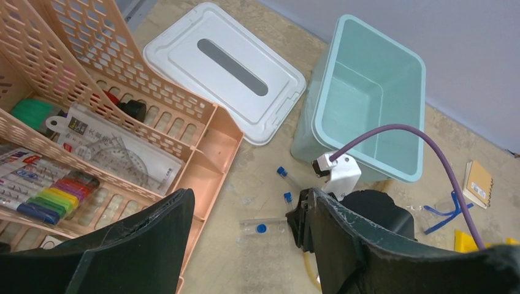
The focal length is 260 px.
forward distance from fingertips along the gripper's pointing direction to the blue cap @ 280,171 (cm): 22.8
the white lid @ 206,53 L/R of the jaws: left
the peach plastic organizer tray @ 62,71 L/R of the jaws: left
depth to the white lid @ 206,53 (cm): 52.0
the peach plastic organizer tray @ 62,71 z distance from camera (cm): 30.3
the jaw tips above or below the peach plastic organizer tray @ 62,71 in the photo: below
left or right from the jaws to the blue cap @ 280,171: right
